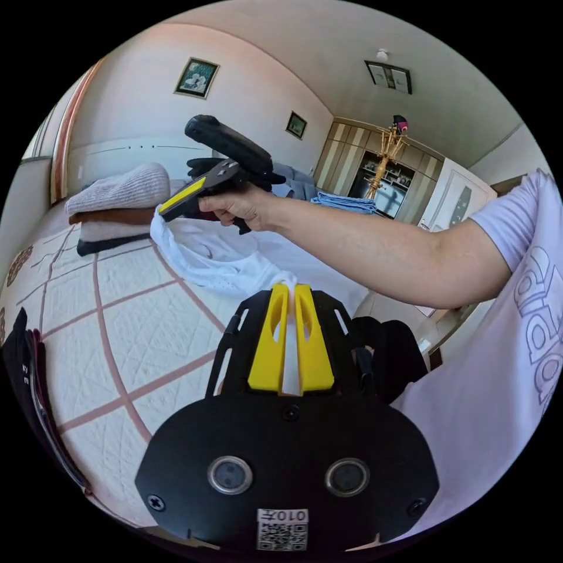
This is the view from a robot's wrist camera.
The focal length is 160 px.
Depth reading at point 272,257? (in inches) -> 22.2 in.
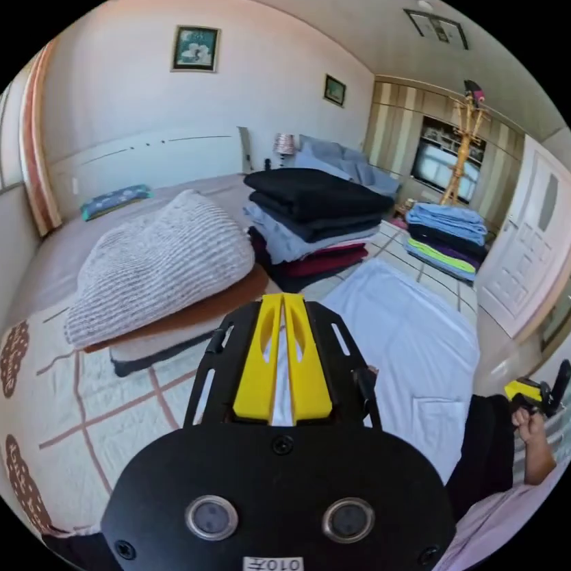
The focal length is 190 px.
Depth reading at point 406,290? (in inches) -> 25.2 in.
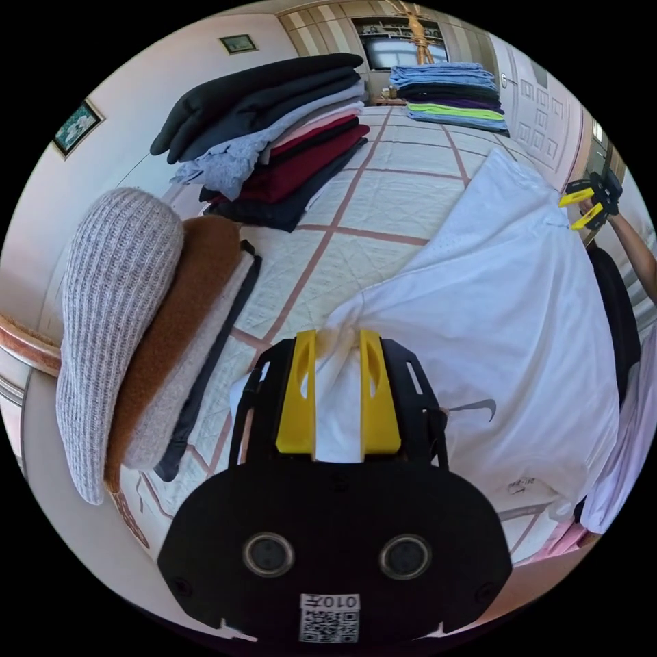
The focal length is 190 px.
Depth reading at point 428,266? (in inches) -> 8.3 in.
